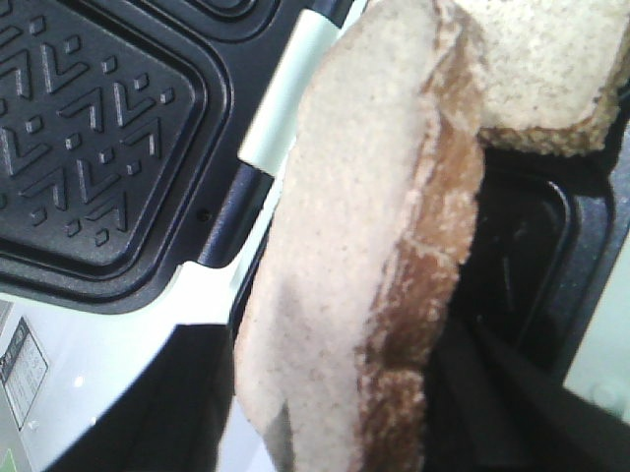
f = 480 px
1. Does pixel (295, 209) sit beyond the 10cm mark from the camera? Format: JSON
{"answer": true}
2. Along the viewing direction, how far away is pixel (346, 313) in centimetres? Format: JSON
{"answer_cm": 11.0}
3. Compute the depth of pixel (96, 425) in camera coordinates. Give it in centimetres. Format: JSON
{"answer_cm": 8.3}
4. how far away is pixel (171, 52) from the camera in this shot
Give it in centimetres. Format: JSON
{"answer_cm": 20.4}
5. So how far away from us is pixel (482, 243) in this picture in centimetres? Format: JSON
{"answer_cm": 15.0}
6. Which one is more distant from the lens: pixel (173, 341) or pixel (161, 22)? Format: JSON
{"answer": "pixel (161, 22)"}
